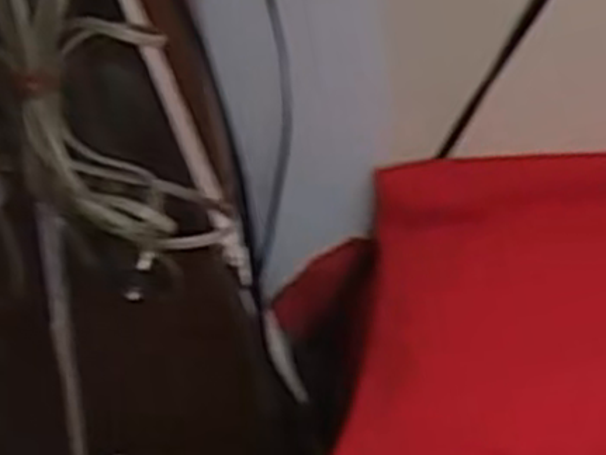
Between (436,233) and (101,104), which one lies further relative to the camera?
(436,233)

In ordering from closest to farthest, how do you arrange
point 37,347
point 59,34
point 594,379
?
point 59,34 → point 594,379 → point 37,347

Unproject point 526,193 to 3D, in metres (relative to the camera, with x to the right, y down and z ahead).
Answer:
(0.165, -0.025, 0.795)

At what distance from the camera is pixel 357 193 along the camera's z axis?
34.29 inches

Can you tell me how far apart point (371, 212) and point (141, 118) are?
24.4 centimetres

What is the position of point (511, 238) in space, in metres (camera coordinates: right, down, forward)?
(0.147, 0.008, 0.762)

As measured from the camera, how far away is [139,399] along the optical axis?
985 mm

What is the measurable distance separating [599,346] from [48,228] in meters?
0.361

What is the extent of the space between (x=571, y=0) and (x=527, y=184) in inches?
5.48

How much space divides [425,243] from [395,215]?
0.041 metres

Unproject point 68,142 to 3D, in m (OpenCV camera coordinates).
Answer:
(-0.134, -0.049, 0.638)

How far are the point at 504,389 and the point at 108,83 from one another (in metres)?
0.316

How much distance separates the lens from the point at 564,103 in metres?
0.821

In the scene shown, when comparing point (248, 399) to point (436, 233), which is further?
point (248, 399)

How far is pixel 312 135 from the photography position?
0.852 m

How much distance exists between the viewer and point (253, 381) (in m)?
0.922

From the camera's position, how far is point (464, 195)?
808mm

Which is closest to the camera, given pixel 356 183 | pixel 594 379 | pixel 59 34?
pixel 59 34

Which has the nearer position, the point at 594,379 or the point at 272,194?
the point at 594,379

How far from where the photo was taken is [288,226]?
0.911m

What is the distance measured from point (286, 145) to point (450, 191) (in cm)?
14.2

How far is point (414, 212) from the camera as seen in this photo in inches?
31.92

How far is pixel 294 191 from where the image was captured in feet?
2.928
